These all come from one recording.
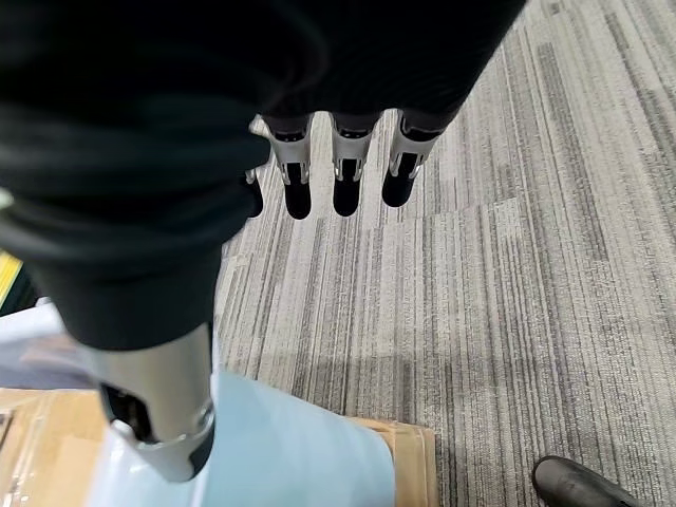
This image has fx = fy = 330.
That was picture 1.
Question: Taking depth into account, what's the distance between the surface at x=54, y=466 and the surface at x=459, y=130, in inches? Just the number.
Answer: 29.6

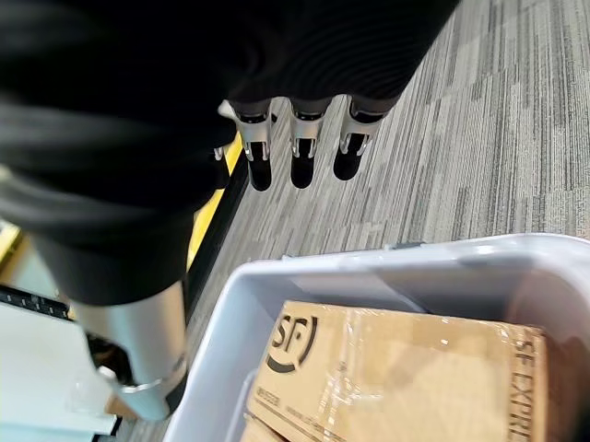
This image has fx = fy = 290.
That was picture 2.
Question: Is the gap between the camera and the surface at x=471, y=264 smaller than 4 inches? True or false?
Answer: False.

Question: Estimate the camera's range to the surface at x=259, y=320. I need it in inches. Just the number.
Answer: 12.5

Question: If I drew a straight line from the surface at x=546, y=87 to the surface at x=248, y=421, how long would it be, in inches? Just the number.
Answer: 31.6

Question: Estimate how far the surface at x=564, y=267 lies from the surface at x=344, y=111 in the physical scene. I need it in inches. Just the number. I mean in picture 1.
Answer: 21.6

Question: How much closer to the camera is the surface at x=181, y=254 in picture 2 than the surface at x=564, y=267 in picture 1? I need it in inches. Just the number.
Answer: 17.1

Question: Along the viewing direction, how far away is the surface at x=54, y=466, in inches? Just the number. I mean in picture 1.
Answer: 5.9

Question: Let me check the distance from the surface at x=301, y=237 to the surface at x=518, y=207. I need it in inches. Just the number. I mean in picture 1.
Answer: 16.3

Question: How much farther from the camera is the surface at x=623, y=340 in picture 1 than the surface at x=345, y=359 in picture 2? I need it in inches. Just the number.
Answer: 9.2

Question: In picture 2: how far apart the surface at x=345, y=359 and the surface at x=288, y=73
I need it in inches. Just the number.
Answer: 7.2

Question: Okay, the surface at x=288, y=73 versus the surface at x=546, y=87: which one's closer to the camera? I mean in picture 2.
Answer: surface at x=288, y=73

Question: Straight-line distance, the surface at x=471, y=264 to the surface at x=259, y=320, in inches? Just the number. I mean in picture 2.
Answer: 8.9

